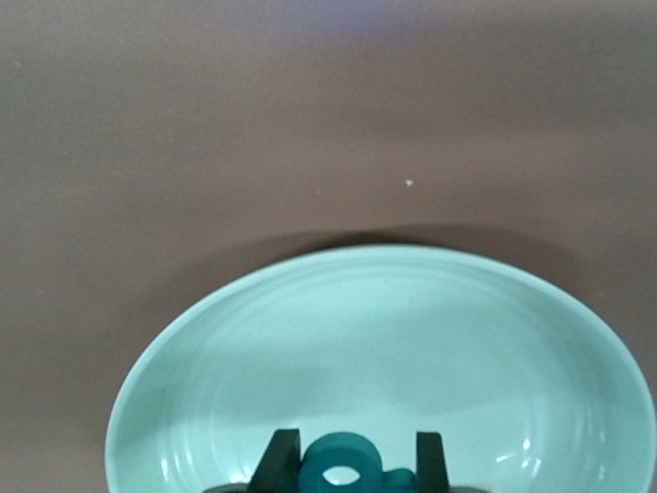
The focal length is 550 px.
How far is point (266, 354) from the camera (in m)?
0.197
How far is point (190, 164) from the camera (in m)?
0.169
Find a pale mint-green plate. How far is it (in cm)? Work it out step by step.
Position in the image: (381, 341)
Edges: (128, 377), (650, 398)
Size in the image = √((650 − 128)² + (398 − 377)²) = 522 px
Physical size ≈ 17.2 cm
Distance from the camera = focal length × physical size ÷ size in the image = 550 × 17.2 ÷ 522 = 18.1 cm
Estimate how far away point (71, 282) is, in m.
0.185
